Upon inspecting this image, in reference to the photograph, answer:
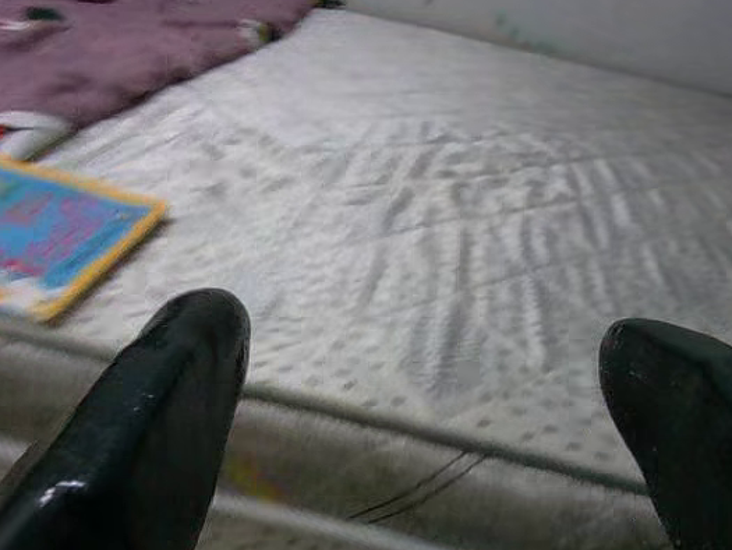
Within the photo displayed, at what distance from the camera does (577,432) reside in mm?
339

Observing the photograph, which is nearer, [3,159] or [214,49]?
[3,159]

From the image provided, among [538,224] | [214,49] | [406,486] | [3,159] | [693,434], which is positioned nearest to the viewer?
[693,434]

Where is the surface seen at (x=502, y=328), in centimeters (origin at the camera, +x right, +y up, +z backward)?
(10.2, -4.0, -41.5)

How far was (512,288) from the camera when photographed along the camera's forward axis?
46.5 cm

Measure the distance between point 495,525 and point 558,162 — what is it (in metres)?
0.556

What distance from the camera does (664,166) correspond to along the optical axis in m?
0.810

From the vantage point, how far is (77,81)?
2.059 feet

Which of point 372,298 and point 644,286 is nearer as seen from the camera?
point 372,298

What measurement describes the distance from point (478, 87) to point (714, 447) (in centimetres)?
102.9

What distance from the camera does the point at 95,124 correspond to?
629mm

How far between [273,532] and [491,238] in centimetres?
32.8

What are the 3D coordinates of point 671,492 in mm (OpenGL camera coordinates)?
(43, -30, -76)

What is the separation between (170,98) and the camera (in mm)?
729

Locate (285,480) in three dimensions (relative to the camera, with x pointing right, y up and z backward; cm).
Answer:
(-4.6, -11.9, -32.4)

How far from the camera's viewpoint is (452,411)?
0.340 metres

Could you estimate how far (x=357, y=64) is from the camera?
3.315 ft

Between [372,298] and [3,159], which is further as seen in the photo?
[3,159]

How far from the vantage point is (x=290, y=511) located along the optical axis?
1.077ft

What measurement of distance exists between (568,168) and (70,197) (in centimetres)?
57.4

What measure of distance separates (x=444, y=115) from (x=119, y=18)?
530 mm

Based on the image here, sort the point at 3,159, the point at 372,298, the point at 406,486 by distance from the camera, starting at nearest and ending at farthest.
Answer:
the point at 406,486, the point at 372,298, the point at 3,159

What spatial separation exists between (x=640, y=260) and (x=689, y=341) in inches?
20.44
